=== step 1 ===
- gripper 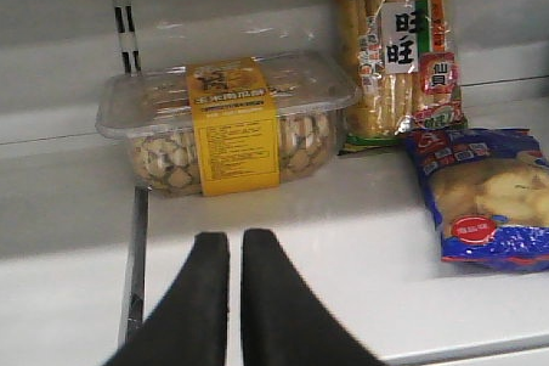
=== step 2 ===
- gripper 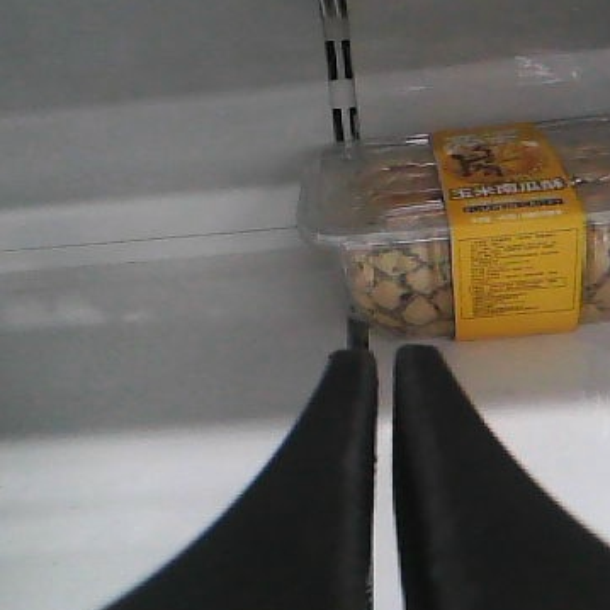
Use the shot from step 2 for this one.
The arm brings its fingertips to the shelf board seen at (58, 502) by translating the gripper 15.7cm left, 22.0cm down and 23.8cm forward.
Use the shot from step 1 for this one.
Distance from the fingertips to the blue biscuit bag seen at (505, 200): 38.4cm.
